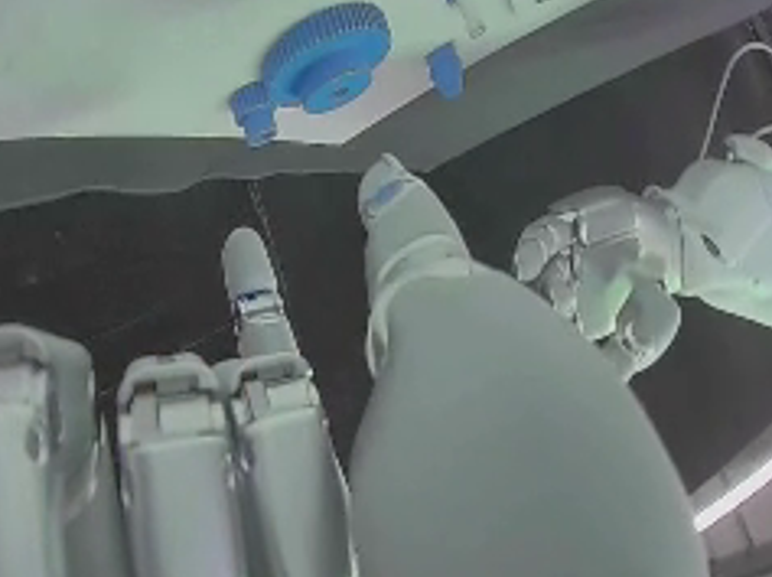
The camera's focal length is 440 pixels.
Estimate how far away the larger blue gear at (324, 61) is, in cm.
18.6
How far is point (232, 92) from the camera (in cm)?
19.9
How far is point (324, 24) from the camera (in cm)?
16.6
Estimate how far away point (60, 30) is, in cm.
10.1
